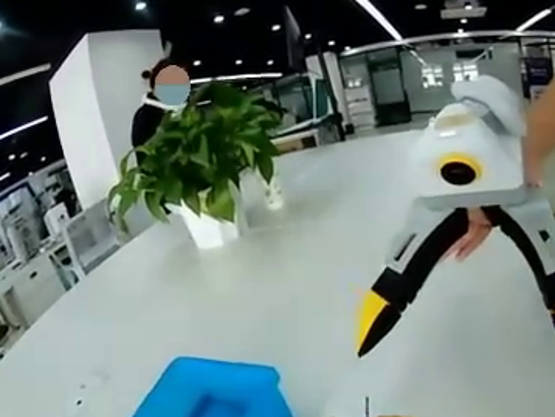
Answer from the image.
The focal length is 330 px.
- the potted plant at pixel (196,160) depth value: 55 cm
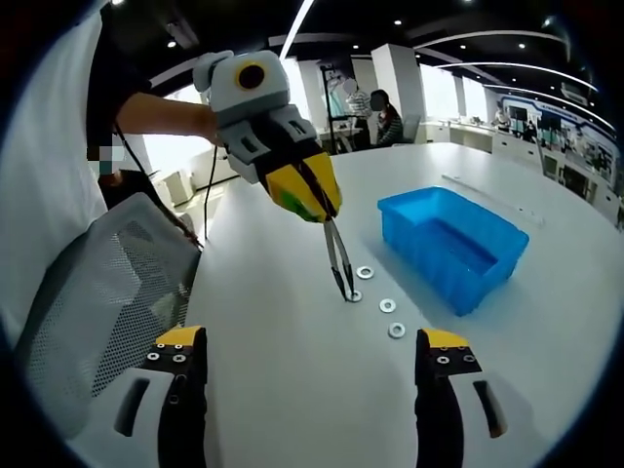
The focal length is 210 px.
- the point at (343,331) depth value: 16 cm
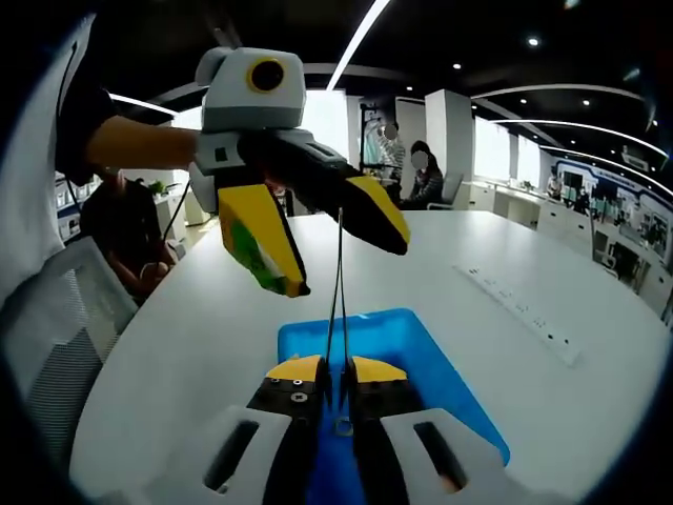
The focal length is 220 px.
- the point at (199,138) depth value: 11 cm
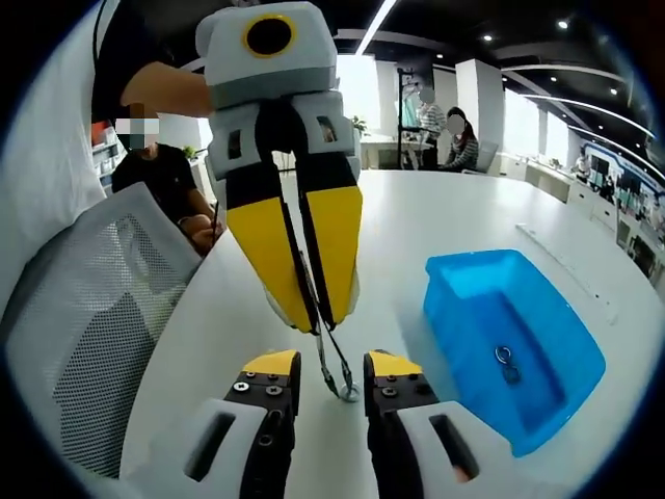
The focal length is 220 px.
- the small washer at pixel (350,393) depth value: 13 cm
